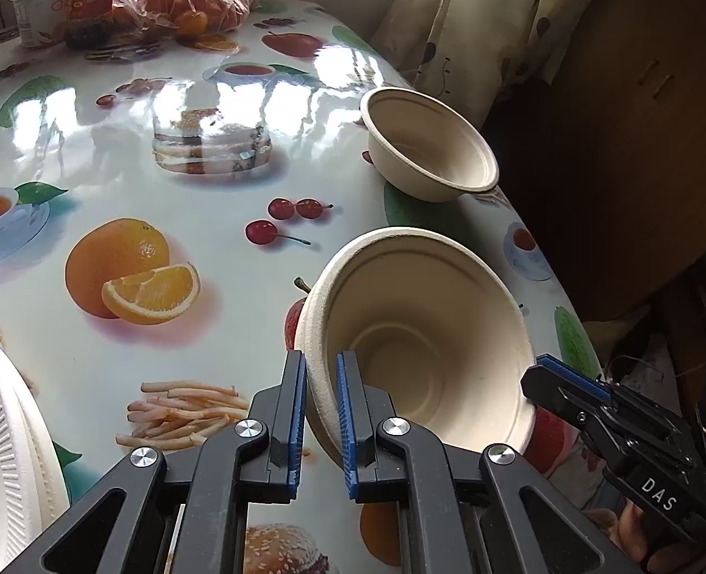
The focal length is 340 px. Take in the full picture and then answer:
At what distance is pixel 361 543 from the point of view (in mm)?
143

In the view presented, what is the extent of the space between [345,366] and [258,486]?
53 mm

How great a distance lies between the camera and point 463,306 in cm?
18.9

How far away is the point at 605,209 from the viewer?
0.717 m

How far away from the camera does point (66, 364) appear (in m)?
0.123

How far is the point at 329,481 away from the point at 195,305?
0.385ft

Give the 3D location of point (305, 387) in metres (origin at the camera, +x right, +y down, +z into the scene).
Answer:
(-0.015, 0.032, 0.106)

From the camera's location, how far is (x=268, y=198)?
22.4 centimetres

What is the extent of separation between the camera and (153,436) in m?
0.130

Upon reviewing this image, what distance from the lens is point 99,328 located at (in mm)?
139

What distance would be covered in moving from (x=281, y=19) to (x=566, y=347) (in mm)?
577

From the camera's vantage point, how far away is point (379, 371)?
0.602 feet

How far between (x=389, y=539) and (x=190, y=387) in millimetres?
134

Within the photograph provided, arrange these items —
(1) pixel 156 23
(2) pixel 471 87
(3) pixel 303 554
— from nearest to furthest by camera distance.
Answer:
1. (3) pixel 303 554
2. (1) pixel 156 23
3. (2) pixel 471 87

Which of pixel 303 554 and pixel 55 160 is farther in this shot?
pixel 55 160

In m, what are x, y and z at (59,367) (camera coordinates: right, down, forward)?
(-0.144, 0.042, 0.120)

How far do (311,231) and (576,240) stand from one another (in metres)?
0.885

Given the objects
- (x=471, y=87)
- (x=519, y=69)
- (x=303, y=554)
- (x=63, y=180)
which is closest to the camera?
(x=303, y=554)

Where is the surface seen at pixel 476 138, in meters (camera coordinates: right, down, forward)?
(0.121, -0.140, 0.291)

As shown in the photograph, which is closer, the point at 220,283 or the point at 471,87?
the point at 220,283

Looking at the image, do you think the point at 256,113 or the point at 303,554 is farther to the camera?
the point at 256,113

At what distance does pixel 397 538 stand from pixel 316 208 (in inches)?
8.58

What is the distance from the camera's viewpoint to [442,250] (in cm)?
17.8
